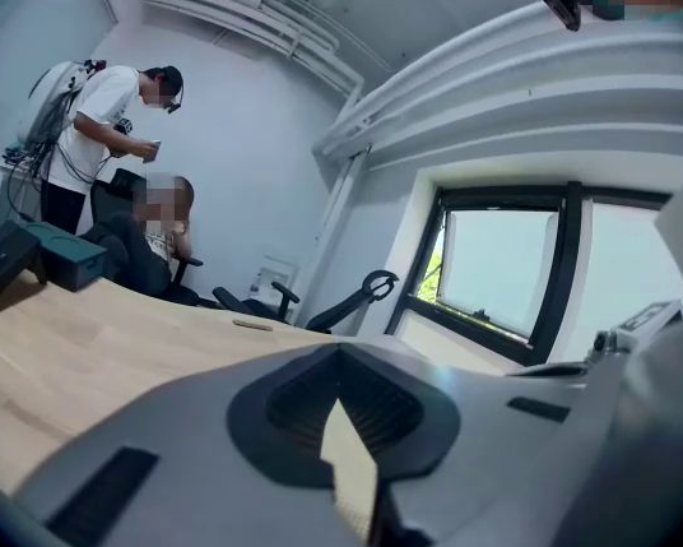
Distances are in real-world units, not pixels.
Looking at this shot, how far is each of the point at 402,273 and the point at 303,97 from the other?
2.070 meters

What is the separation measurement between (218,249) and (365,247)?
51.79 inches

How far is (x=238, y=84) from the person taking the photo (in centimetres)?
121.4

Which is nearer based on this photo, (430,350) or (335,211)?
(430,350)

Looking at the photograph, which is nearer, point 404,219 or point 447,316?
point 447,316

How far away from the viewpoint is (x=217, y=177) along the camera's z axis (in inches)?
55.31

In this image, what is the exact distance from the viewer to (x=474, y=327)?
3.049 ft

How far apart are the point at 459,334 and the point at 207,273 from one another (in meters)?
2.015

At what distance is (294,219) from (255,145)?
0.833 meters

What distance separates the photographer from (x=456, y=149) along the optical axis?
0.943 m

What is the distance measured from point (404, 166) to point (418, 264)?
2.507ft

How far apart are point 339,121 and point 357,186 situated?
68.4 cm

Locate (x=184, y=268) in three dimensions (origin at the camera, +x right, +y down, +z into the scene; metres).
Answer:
(-0.973, -0.008, 0.991)

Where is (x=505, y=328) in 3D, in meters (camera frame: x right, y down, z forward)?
(1.048, 0.378, 1.028)

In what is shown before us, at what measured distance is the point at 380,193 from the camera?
148.1 centimetres

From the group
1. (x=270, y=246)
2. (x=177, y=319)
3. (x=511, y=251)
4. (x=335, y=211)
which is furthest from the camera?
(x=270, y=246)

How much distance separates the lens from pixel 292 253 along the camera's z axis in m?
1.939

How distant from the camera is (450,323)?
1044 millimetres

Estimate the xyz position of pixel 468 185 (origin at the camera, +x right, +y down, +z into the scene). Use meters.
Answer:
(0.877, -0.580, 1.102)

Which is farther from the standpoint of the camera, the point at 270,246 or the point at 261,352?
the point at 270,246

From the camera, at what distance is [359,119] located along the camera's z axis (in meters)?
1.103

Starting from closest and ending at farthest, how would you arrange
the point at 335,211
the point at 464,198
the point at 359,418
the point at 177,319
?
the point at 359,418
the point at 177,319
the point at 464,198
the point at 335,211

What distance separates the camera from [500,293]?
1071 millimetres
